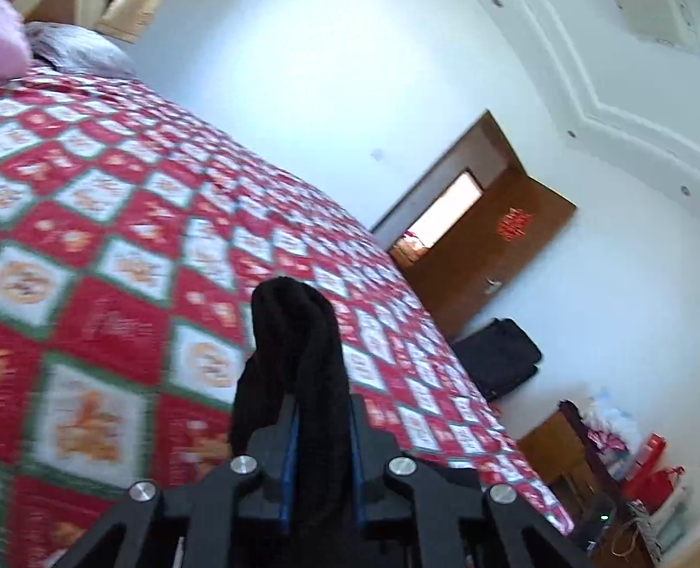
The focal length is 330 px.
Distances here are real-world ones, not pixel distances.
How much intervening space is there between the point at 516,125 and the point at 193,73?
273.1 cm

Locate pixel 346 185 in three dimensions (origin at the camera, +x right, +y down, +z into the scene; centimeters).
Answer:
(-1.8, -77.6, 253.4)

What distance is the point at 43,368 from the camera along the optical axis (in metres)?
0.144

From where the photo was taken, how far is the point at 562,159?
8.864 ft

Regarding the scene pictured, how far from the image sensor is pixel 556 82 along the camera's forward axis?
2387 millimetres

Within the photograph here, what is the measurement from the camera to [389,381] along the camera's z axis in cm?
54.6

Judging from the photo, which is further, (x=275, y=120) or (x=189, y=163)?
(x=275, y=120)

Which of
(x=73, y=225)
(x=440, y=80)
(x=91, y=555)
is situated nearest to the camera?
(x=91, y=555)

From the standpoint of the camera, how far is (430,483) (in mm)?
67

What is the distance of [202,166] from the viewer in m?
0.693

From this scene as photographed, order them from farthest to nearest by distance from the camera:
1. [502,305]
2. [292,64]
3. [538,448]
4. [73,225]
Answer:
1. [502,305]
2. [292,64]
3. [538,448]
4. [73,225]

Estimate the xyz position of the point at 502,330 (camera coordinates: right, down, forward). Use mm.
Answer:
(1225, 344, 2439)

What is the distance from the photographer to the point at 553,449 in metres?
1.318

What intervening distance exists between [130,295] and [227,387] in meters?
0.127

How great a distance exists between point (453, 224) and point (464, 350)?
1428 mm

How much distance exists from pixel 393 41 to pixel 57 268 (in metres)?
2.563

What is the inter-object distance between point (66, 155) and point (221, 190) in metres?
0.362

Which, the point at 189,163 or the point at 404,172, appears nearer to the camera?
the point at 189,163

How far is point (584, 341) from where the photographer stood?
1.946 m

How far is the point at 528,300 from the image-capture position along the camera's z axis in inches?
95.76

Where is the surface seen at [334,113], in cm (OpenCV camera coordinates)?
(-8.9, -124.3, 218.4)

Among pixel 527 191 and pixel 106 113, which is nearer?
pixel 106 113

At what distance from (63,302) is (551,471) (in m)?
1.912
